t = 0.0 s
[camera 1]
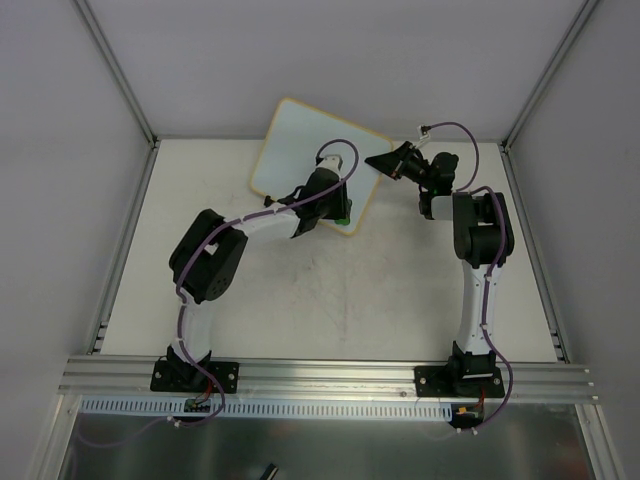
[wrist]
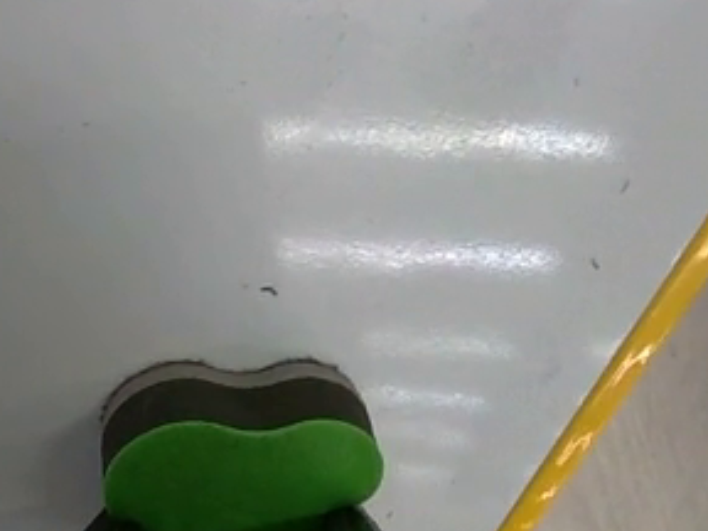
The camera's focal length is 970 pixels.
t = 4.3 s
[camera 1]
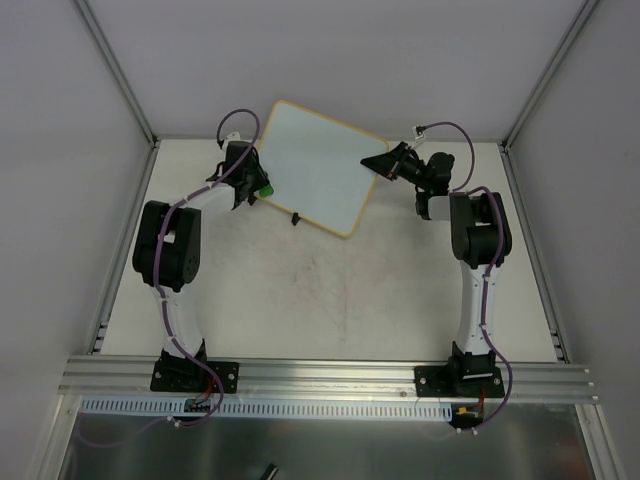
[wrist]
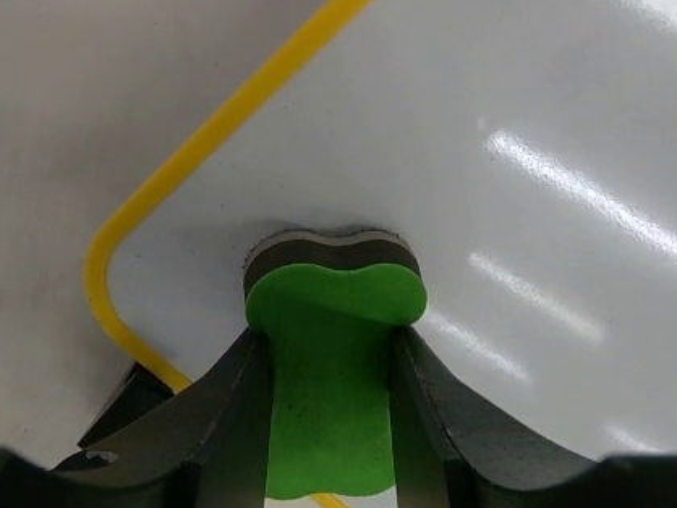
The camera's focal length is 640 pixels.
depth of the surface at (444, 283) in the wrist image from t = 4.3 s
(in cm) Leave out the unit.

15

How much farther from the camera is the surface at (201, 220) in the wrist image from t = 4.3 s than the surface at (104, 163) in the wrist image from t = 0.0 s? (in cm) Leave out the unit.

2

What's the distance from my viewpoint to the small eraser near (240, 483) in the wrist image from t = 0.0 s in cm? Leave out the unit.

13

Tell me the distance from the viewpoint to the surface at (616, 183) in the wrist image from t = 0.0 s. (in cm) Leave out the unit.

14

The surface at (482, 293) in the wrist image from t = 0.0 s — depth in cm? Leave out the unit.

15

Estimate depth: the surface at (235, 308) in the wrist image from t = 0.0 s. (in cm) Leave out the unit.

14

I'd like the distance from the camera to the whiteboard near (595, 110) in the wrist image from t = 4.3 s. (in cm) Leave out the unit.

13

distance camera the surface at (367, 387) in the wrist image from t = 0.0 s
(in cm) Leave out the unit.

15

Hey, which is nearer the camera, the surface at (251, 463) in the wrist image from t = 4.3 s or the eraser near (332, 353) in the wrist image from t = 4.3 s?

surface at (251, 463) in the wrist image from t = 4.3 s

